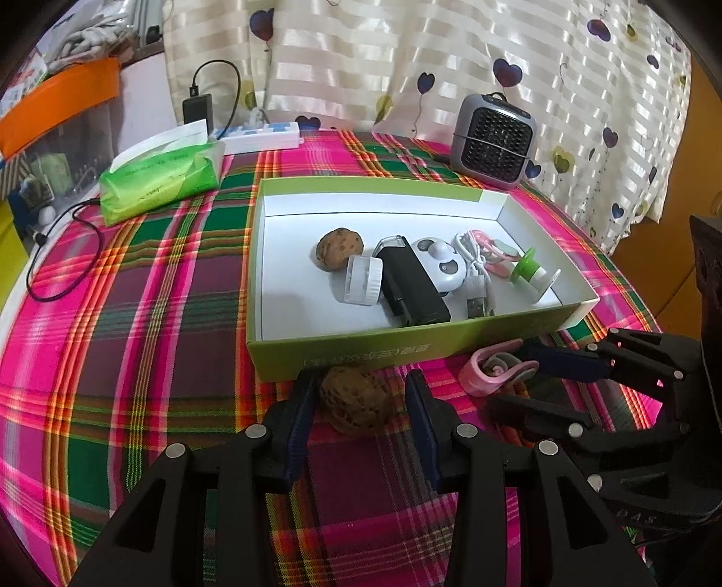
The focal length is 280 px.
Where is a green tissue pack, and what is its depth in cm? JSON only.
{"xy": [151, 182], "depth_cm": 19.4}
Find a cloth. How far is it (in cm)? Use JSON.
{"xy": [171, 339], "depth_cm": 13.0}
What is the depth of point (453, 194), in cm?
23.3
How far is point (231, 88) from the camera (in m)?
0.307
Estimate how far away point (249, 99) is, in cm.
33.6
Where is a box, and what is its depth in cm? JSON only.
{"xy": [299, 327], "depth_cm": 14.8}
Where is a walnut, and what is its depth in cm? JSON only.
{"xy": [342, 243], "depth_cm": 16.3}
